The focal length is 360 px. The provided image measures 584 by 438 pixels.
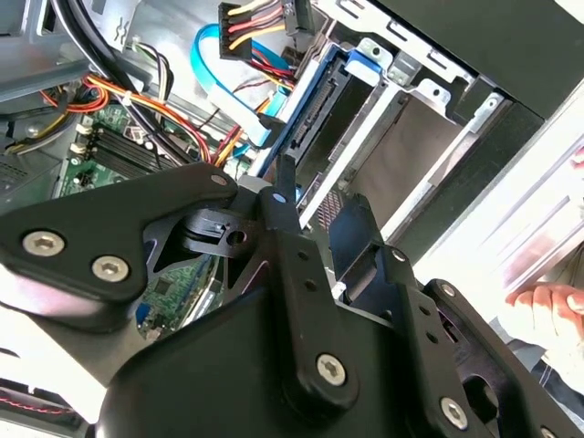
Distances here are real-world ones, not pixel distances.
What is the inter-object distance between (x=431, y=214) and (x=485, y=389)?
10.6 cm

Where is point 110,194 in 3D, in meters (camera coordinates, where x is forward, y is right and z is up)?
(0.083, -0.042, 0.005)

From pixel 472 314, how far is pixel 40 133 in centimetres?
36.8

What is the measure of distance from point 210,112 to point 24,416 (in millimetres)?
302

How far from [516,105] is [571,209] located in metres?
0.296

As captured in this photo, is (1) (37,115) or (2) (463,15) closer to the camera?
(2) (463,15)

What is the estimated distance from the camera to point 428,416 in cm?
6.5

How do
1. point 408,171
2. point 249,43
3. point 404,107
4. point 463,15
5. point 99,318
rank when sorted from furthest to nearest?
point 404,107 > point 408,171 > point 249,43 > point 463,15 > point 99,318

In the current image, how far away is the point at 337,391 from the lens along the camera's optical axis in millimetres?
60

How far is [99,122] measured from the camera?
32.6 cm

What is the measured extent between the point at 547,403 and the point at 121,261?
10.3cm

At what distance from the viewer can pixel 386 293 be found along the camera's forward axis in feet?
0.344

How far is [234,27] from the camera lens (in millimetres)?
164

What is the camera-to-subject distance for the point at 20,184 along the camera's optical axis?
305 mm

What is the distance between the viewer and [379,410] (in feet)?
0.226

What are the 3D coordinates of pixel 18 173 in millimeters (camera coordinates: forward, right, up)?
(313, -239, 38)

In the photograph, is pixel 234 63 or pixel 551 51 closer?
pixel 551 51

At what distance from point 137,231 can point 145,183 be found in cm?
2.0

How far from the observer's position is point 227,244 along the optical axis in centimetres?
11.1

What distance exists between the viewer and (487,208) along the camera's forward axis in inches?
15.02

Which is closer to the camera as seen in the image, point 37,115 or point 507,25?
point 507,25

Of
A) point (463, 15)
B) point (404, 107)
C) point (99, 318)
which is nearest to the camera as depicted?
point (99, 318)

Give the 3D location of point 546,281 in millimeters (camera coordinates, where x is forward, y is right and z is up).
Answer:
(424, 303, -77)
